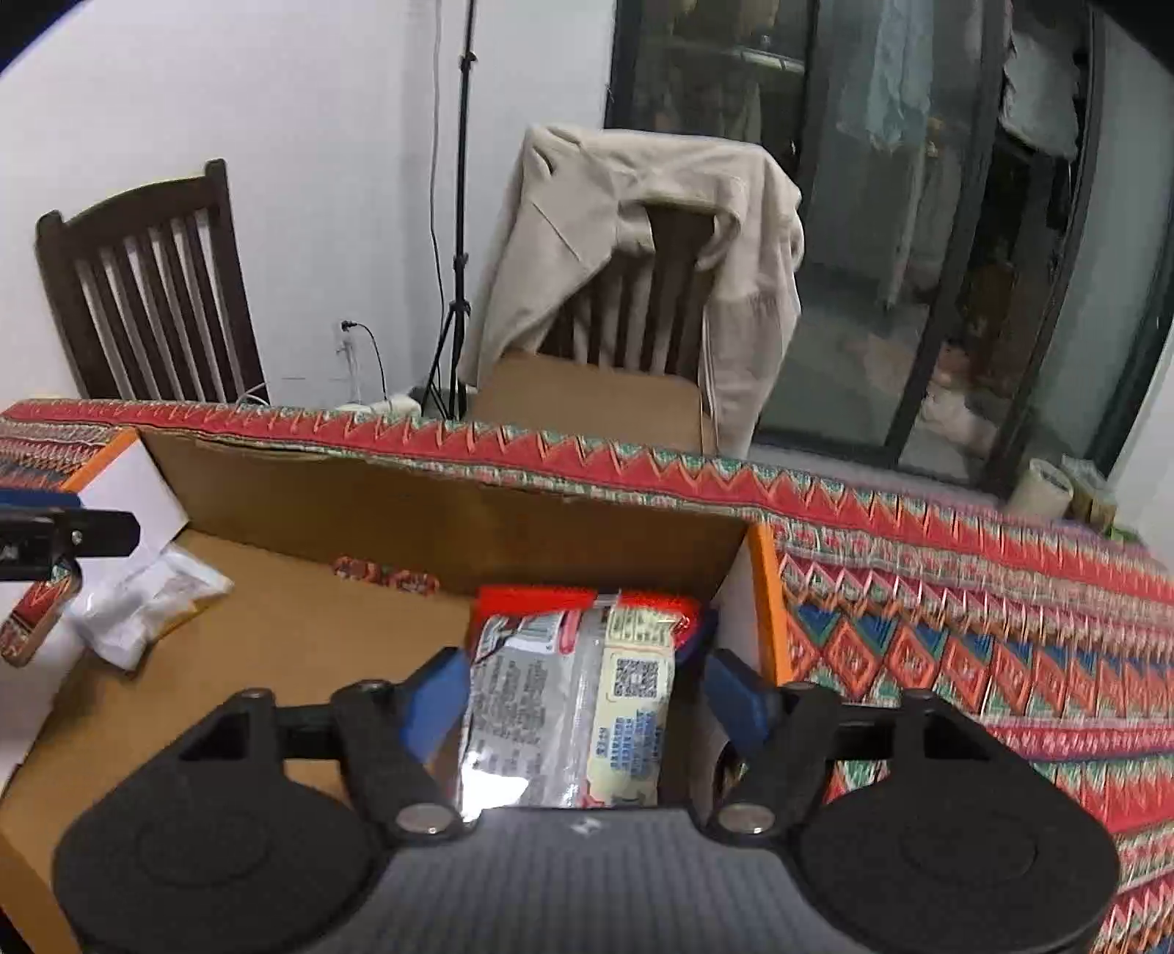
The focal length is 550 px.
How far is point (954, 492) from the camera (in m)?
1.767
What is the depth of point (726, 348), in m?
0.914
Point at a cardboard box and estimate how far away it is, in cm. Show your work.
Position in the image: (536, 392)
Edges: (484, 384), (709, 418)
Apparent size = √((709 - 484)² + (418 - 384)²) = 228 px
Physical size ≈ 38.7 cm
Distance = focal length × physical size / apparent size = 550 × 38.7 / 228 = 93.4 cm
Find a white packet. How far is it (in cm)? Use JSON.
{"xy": [140, 607], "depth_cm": 19.6}
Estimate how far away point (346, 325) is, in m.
1.293
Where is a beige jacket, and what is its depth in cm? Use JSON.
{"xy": [580, 190], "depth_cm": 79.6}
